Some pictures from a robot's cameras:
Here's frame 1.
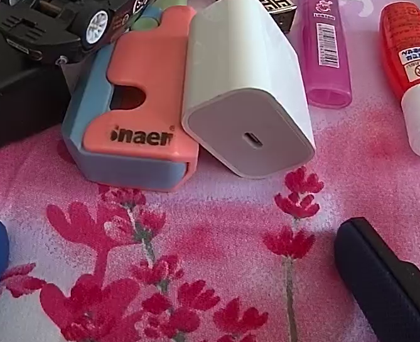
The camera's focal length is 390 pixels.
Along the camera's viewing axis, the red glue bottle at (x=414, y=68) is 5 in out.
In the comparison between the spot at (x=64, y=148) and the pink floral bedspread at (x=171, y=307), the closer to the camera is the pink floral bedspread at (x=171, y=307).
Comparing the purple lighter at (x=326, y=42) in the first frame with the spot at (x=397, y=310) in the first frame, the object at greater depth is the purple lighter at (x=326, y=42) in the first frame.
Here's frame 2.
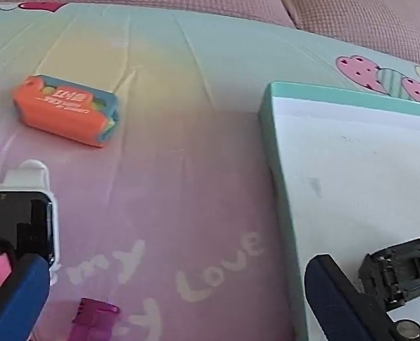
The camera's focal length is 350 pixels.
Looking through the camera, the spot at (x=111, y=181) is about 8 in away.
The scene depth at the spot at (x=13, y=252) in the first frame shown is 4 in.
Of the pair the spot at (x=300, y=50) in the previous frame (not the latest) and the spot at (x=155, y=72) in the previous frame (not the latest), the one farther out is the spot at (x=300, y=50) in the previous frame (not the latest).
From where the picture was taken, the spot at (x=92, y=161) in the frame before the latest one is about 4 in away.
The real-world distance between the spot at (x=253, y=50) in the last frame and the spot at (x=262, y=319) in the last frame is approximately 9 in.
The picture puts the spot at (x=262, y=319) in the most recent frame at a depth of 7 in.
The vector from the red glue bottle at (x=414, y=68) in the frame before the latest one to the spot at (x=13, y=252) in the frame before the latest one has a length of 6 in.
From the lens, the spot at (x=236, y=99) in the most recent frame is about 10 in away.
